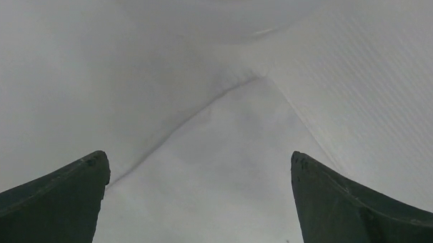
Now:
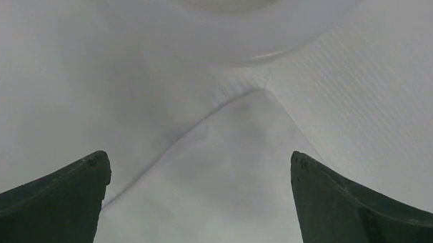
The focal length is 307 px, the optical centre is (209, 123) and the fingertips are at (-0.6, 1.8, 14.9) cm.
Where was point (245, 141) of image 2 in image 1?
[247, 127]
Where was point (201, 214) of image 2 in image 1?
[203, 193]
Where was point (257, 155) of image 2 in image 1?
[259, 140]
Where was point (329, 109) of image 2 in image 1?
[327, 99]
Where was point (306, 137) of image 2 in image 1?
[306, 126]
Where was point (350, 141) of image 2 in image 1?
[348, 131]
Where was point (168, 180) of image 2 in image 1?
[174, 160]
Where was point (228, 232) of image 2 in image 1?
[229, 212]
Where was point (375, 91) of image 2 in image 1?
[373, 83]
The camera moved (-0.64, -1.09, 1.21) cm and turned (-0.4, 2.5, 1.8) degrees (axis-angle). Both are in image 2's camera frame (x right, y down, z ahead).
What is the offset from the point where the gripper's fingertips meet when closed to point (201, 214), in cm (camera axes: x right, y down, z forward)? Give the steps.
In image 1: (203, 193)
Lens distortion: small
Without the rotation = (203, 193) rotated by (0.4, -2.5, -1.8) degrees = (192, 191)
Disparity in y = 191 − 214 = -23 px
Pixels from centre = 191 − 123 = 68 px
Depth = (focal length × move down − pixels from centre × move ahead) ÷ disparity = (307 × (-1.09) − 68 × 1.21) ÷ (-23) = (-334.63 − 82.28) ÷ (-23) = -416.91 ÷ (-23) = 18.1 cm
Right of the camera = (x − centre x) × depth ÷ focal length = (201 − 209) × 18.1 ÷ 307 = -0.5 cm
Down from the camera = (y − centre y) × depth ÷ focal length = (214 − 123) × 18.1 ÷ 307 = 5.4 cm
Offset = (right, down, depth) − fingertips = (-0.5, 5.4, 18.1) − (-0.6, 1.8, 14.9) = (0.1, 3.6, 3.2) cm
Between the fingers? no
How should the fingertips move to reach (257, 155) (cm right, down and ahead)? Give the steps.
In image 1: (259, 140)
Lens distortion: small
Without the rotation = (259, 140) rotated by (0.4, -2.5, -1.8) degrees = (246, 136)
Disparity in y = 136 − 155 = -19 px
Pixels from centre = 136 − 123 = 13 px
Depth = (focal length × move down − pixels from centre × move ahead) ÷ disparity = (307 × (-1.09) − 13 × 1.21) ÷ (-19) = (-334.63 − 15.73) ÷ (-19) = -350.36 ÷ (-19) = 18.4 cm
Right of the camera = (x − centre x) × depth ÷ focal length = (257 − 209) × 18.4 ÷ 307 = 2.9 cm
Down from the camera = (y − centre y) × depth ÷ focal length = (155 − 123) × 18.4 ÷ 307 = 1.9 cm
Offset = (right, down, depth) − fingertips = (2.9, 1.9, 18.4) − (-0.6, 1.8, 14.9) = (3.5, 0.1, 3.5) cm
Between the fingers? no
